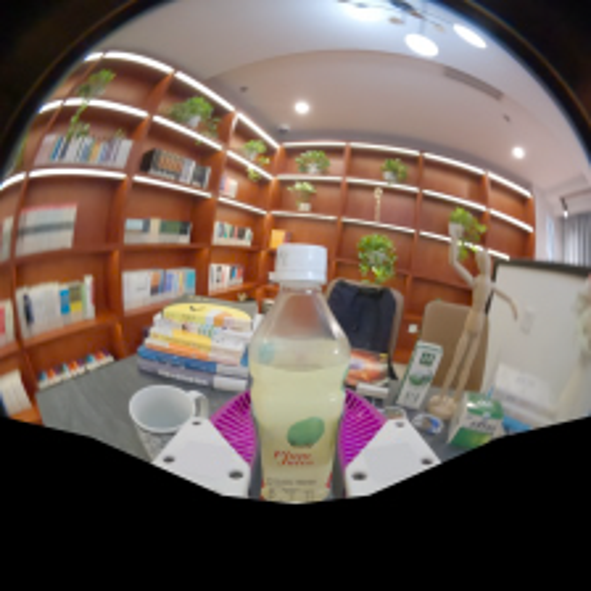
Between the bottle at (x=296, y=375) and the surface at (x=325, y=391), the distance is 0.6 inches.
In camera coordinates, the surface at (x=407, y=228) has a depth of 79.7 inches.
The depth at the bottle at (x=296, y=375) is 3.7 inches.
With the surface at (x=230, y=378) set to zero depth, the surface at (x=275, y=135) sits at 71.1 inches.
The surface at (x=254, y=120) appears at a camera distance of 72.0 inches.
